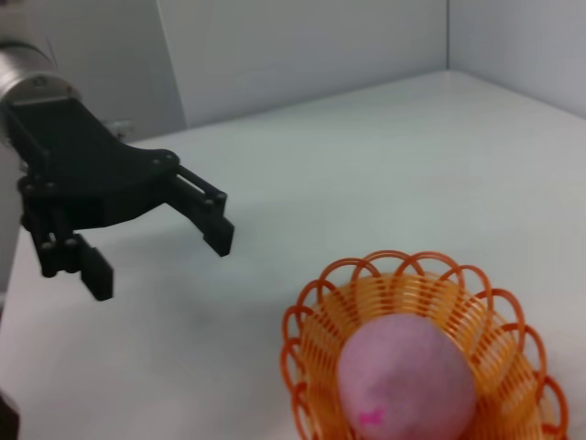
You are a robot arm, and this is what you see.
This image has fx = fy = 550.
Input: Could you estimate how far the spot at 295,287 is from the camera?
Output: about 0.404 m
Input: need distance the basket @ 311,311 to the spot at 295,287
Output: about 0.080 m
Input: Give an estimate of the distance between the spot at 82,215 and the spot at 418,390.
Output: about 0.195 m
Input: Quick check: how far is the spot at 360,394 from the spot at 248,155?
Output: about 0.419 m
Input: Is the basket @ 311,311 in excess of 0.2 m from the lens? True or false?
Output: true
